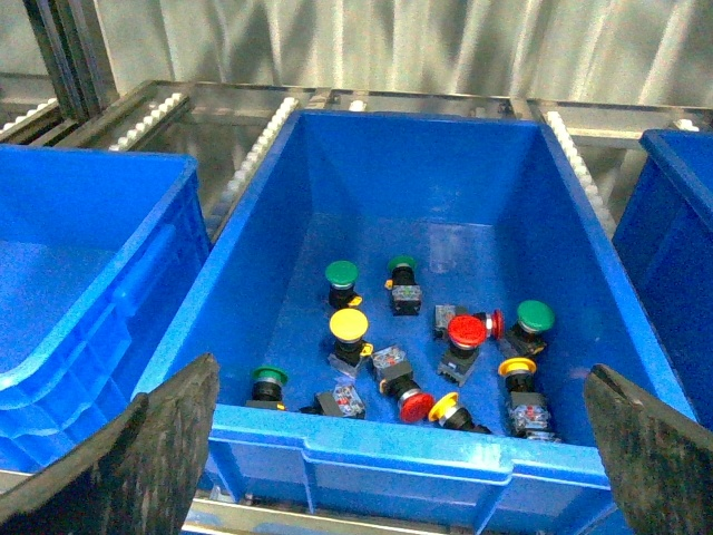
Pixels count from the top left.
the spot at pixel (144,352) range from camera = 17.0 in
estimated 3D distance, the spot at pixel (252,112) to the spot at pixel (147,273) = 26.4 in
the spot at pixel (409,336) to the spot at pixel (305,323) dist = 5.0 in
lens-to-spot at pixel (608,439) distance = 3.6 in
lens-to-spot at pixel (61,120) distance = 35.6 in
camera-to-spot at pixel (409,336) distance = 21.0 in
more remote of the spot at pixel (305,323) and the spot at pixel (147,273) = the spot at pixel (305,323)
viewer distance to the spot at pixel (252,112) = 38.3 in
